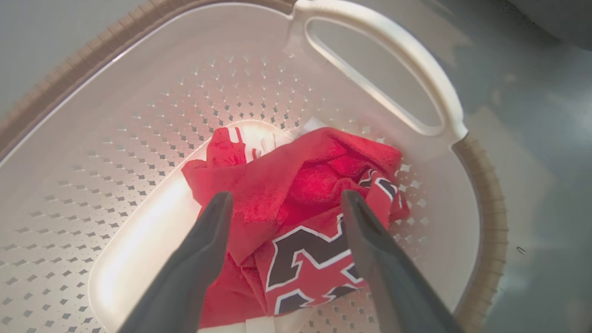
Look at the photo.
Q: For this image, determine the depth of the point at (223,113). A rough figure will do.
A: 23 cm
Q: Compute the depth of the basket near (75,190) in camera coordinates. A rough figure will do.
A: 17 cm
Q: Which has the lower depth value, the point at (454,76) or the point at (273,132)?
A: the point at (273,132)
Q: Estimate depth: the point at (510,187). A rough figure will do.
A: 30 cm
Q: What's the difference between how far the point at (177,216) is and how far the point at (341,74) is from the camera? A rough figure will do.
A: 12 cm
